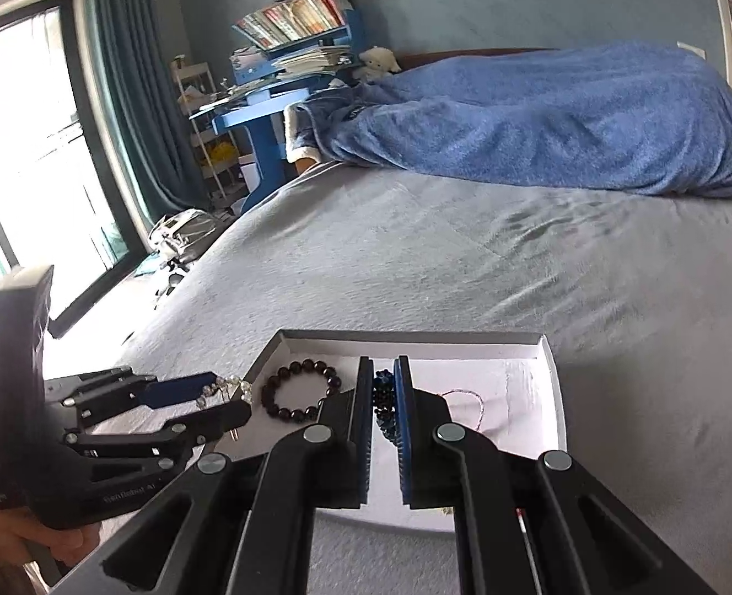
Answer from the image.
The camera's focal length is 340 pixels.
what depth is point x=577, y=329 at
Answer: ~33.6 cm
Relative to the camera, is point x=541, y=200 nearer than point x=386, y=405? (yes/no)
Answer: no
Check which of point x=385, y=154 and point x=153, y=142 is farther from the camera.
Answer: point x=153, y=142
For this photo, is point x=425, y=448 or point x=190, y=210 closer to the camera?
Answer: point x=425, y=448
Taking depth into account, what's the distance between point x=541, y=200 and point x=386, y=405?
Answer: ~67.4 cm
